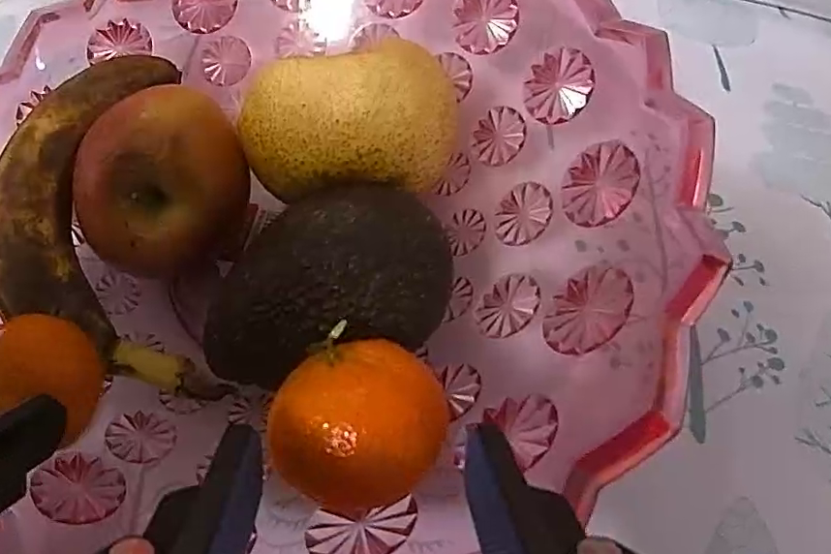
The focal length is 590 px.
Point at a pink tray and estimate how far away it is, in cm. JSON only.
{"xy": [642, 220], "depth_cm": 15.4}
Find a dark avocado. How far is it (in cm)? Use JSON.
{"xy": [332, 278], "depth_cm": 15.7}
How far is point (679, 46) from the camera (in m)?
0.249
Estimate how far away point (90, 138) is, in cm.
18.2
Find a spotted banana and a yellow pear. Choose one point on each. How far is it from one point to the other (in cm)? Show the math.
Spotted banana: at (42, 191), depth ≈ 18.4 cm
Yellow pear: at (352, 123), depth ≈ 17.0 cm
Gap in the image plane ≈ 11.0 cm
Depth gap = 18.4 - 17.0 = 1.4 cm
Distance = sqrt(gap in the image plane^2 + depth gap^2) = sqrt(11.0^2 + 1.4^2) = 11.1 cm
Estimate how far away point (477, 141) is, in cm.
21.3
